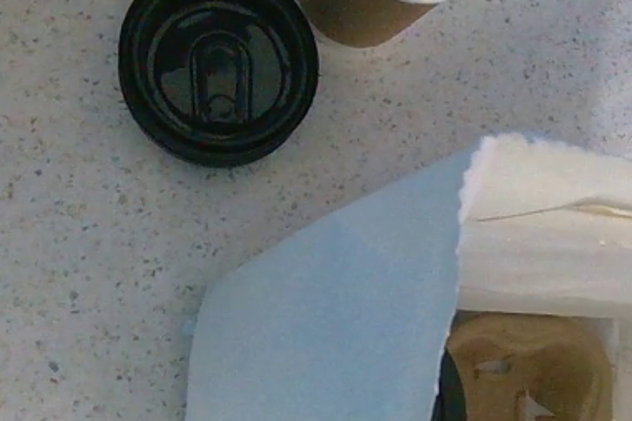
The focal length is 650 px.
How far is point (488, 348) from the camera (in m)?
0.28
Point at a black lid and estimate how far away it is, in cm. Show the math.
Pixel: (217, 45)
Edges: (118, 64), (316, 64)
Apparent span = 316 − 118 = 198 px
Physical span ≈ 9.0 cm
Depth = focal length × physical span ÷ apparent span = 650 × 9.0 ÷ 198 = 29.5 cm
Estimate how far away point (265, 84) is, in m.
0.32
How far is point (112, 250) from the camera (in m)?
0.32
